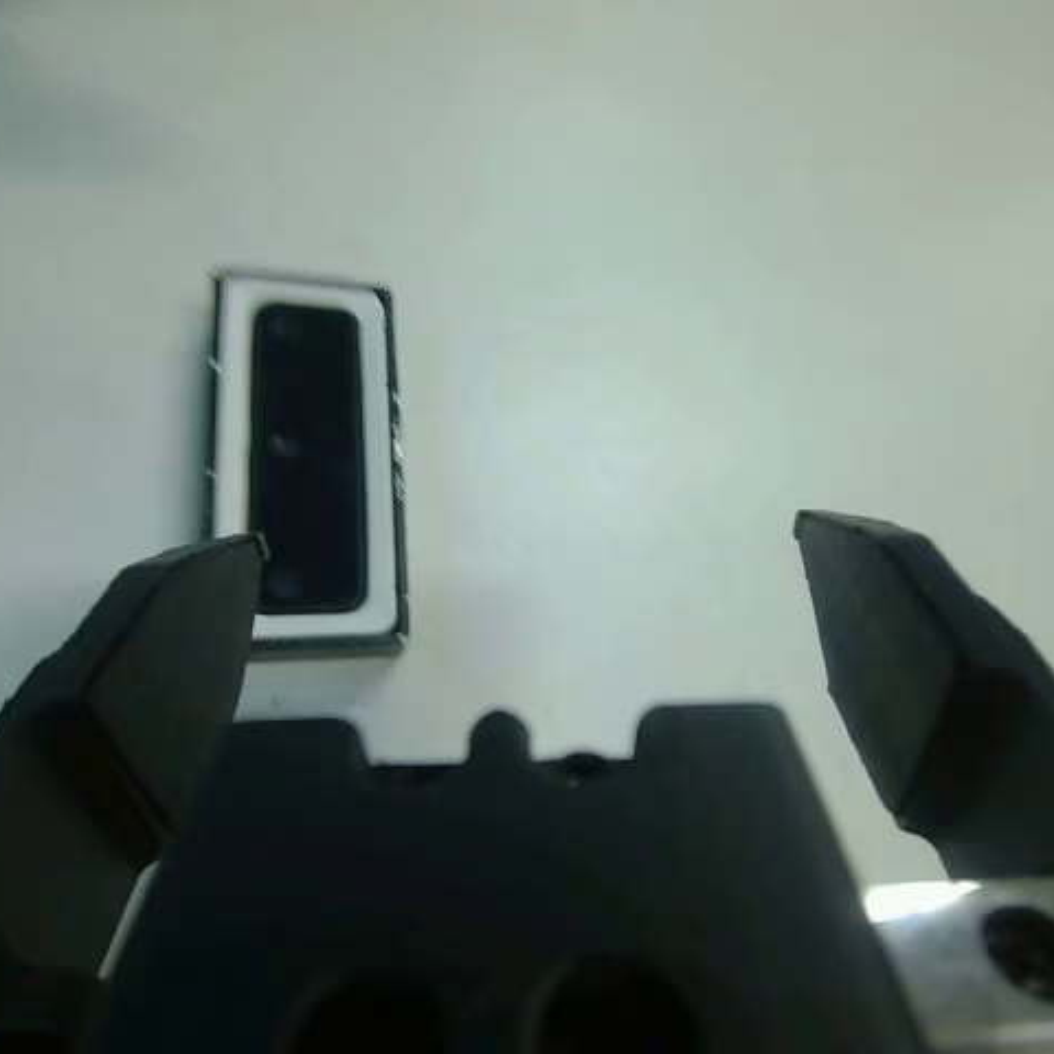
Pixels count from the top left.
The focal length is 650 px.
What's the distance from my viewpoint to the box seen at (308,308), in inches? 8 in
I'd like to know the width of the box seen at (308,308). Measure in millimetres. 50 mm
